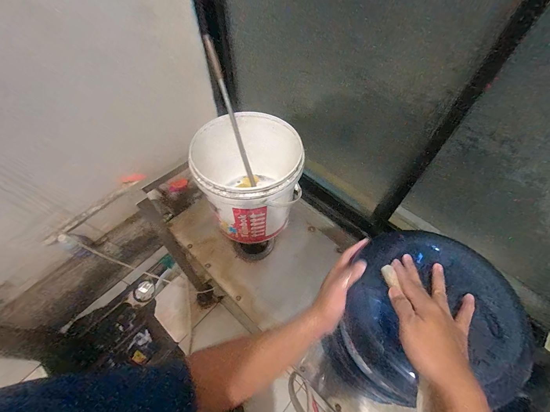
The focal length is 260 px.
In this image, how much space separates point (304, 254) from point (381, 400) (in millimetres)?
450

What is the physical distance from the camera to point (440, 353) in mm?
300

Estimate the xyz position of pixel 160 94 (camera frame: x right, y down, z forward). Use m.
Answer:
(-0.435, -0.423, 0.975)

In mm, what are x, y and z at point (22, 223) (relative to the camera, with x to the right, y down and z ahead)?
(-877, 59, 896)

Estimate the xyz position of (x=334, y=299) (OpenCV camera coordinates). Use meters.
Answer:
(0.095, 0.149, 0.412)

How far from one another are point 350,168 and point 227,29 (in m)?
0.573

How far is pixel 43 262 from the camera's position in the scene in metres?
1.018

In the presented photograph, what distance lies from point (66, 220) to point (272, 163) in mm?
820

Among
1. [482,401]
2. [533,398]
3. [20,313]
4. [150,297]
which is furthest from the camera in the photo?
[150,297]

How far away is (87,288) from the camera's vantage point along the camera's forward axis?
1225 mm

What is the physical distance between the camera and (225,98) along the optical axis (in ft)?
2.457

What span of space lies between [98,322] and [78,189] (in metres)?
0.821

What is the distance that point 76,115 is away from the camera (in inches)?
28.67

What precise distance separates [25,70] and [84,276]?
3.192 feet

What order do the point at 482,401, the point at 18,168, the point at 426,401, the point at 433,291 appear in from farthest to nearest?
the point at 18,168
the point at 433,291
the point at 426,401
the point at 482,401

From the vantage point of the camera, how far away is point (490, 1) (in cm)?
57.6

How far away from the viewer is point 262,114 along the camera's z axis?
805 millimetres

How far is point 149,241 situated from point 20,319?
565 mm

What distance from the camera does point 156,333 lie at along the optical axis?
1.478 meters

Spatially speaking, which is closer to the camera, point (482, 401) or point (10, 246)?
point (482, 401)

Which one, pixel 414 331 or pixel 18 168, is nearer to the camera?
pixel 414 331

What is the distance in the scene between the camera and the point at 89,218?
105.4 cm

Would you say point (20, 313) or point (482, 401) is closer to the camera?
point (482, 401)
